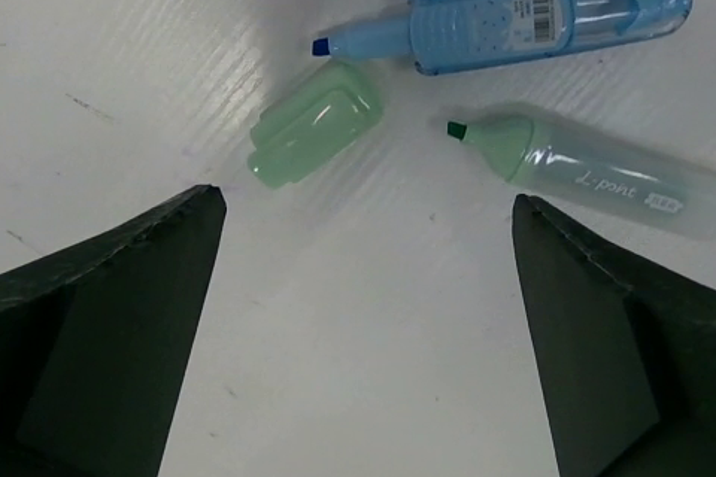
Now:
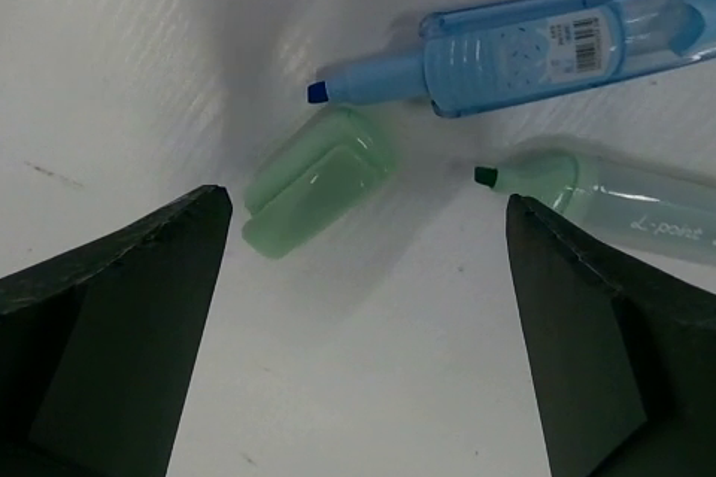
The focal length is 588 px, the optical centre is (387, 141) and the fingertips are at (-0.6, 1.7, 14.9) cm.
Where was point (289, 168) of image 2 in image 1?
[291, 111]
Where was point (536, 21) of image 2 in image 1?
out of view
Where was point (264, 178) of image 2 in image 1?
[269, 118]
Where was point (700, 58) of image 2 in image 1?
[635, 39]
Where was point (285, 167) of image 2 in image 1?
[288, 110]
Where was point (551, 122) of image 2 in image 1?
[513, 87]
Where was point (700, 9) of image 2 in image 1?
out of view
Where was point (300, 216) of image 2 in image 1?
[298, 153]
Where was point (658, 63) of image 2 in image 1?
[601, 40]
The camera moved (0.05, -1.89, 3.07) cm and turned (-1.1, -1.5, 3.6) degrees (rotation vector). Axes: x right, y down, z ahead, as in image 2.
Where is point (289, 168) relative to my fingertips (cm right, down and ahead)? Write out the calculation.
Match in image 1: (291, 111)
Lens distortion: small
Without the rotation = (291, 111) rotated by (1.1, 1.5, -3.6) degrees = (305, 105)
Parallax in y = 105 − 168 = -63 px
Pixels from centre = 105 − 141 = -36 px
Depth = (focal length × move down − pixels from centre × move ahead) / parallax = (588 × (-1.89) − (-36) × 3.07) / (-63) = (-1111.32 − (-110.52)) / (-63) = -1000.8 / (-63) = 15.9 cm
Right of the camera = (x − centre x) × depth / focal length = (289 − 387) × 15.9 / 588 = -2.6 cm
Down from the camera = (y − centre y) × depth / focal length = (168 − 141) × 15.9 / 588 = 0.7 cm
From the fingertips = (right, down, depth) − fingertips = (-2.6, 0.7, 15.9) − (-0.6, 1.7, 14.9) = (-2.0, -1.0, 1.0) cm
Is that point where the fingertips would close? maybe
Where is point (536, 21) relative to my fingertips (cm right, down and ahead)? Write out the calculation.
Match in image 1: out of view, so can't triangulate
Depth ≈ 13.7 cm
Right of the camera = (x − centre x) × depth / focal length = (536 − 387) × 13.7 / 588 = 3.5 cm
Down from the camera = (y − centre y) × depth / focal length = (21 − 141) × 13.7 / 588 = -2.8 cm
From the fingertips = (right, down, depth) − fingertips = (3.5, -2.8, 13.7) − (-0.6, 1.7, 14.9) = (4.1, -4.5, -1.2) cm
Is that point where the fingertips would close? no
